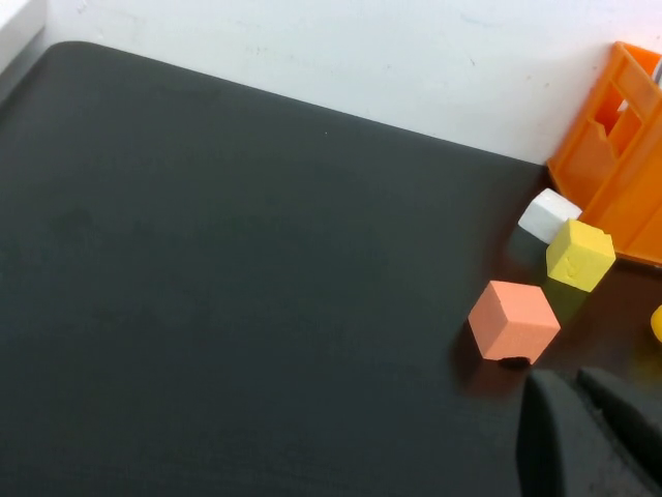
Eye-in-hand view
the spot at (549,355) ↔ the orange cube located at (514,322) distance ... 0.061 meters.
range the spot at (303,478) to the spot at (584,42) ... 0.459 meters.
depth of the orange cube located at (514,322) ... 0.378 meters.
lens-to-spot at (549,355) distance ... 0.420 meters.
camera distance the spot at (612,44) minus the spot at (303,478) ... 0.257 meters.
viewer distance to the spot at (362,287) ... 0.417 meters.
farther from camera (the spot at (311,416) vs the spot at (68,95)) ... The spot at (68,95).
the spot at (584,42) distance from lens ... 0.558 meters.
